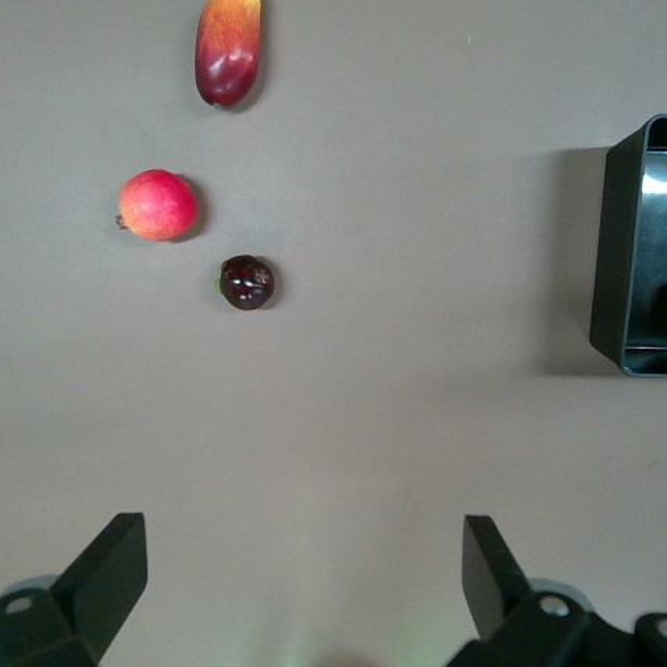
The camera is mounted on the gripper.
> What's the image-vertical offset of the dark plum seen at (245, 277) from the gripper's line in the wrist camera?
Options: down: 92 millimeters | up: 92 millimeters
up: 92 millimeters
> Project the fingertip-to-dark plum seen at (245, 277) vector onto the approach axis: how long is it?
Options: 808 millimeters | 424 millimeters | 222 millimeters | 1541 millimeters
424 millimeters
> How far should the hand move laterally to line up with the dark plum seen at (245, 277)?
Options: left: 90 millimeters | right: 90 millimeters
left: 90 millimeters
